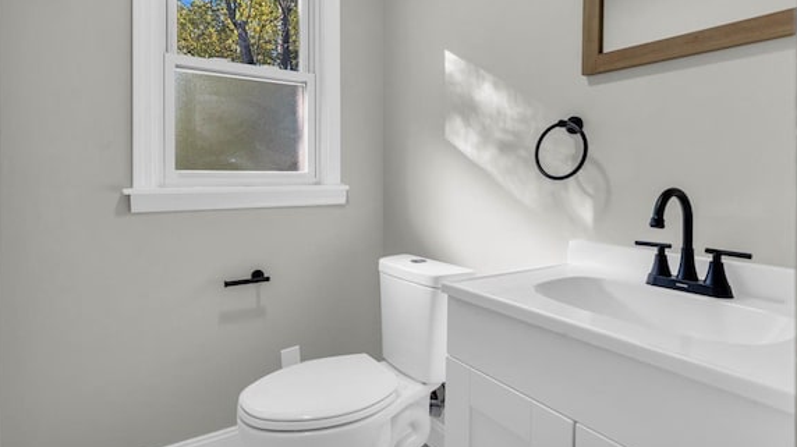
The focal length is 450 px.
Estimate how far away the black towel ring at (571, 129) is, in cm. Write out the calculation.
Endpoints: (560, 119), (560, 181)
Actual size ≈ 18.6 cm
Size in pixels = 181 - 119 = 62 px
Distance = focal length × actual size / size in pixels = 450 × 18.6 / 62 = 135.0 cm
